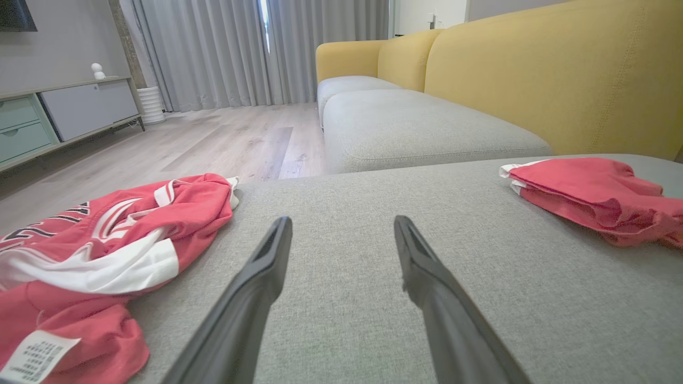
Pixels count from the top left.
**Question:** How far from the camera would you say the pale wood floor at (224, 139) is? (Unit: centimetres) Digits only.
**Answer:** 205.2

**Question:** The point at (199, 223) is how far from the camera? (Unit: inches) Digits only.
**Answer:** 9.8

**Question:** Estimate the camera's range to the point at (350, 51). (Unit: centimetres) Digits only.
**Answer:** 248.7

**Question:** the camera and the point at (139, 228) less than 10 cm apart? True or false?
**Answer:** false

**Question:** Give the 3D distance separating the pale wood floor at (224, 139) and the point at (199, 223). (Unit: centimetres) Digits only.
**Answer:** 203.9

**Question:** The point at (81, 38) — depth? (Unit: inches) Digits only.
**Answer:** 84.1

